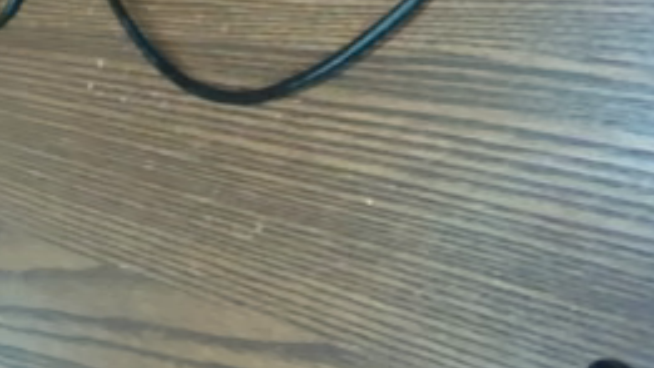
Depth estimate for the point at (106, 56), please. [centimetres]
31.2
I want to know how far the point at (590, 3) is from the camera. [centimetres]
21.7
Along the viewing direction, how far away is the point at (136, 361), in centimetres?
31.1
Out of the point at (114, 209) and the point at (565, 209), which is closer in?
point at (565, 209)
Compute the depth of the point at (16, 153) in camera coordinates. [centimetres]
34.6
